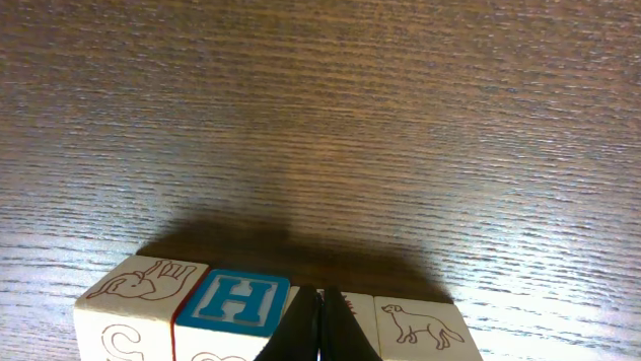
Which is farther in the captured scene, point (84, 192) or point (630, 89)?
point (84, 192)

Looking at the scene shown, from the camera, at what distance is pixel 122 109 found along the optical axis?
0.353 ft

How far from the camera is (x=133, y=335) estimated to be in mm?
96

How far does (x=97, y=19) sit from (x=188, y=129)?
4.2 cm

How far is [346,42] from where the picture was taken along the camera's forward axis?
96 millimetres

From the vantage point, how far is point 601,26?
0.090 metres

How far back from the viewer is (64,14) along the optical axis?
0.100 meters

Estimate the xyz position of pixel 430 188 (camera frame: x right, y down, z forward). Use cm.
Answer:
(3.6, 0.2, 10.7)

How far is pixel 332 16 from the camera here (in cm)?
9.5

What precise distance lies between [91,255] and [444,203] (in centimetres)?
13.2

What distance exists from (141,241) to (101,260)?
0.065 feet

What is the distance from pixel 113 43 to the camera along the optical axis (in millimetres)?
102

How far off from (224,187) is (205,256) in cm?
2.9

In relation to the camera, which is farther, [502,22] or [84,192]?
[84,192]

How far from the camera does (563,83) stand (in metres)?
0.095

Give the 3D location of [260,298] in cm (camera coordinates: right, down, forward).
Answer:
(-2.0, 3.9, 10.8)

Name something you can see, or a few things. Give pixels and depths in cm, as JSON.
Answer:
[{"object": "elephant cube", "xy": [138, 288], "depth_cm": 10.5}, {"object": "dog cube", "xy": [414, 323], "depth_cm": 10.7}]
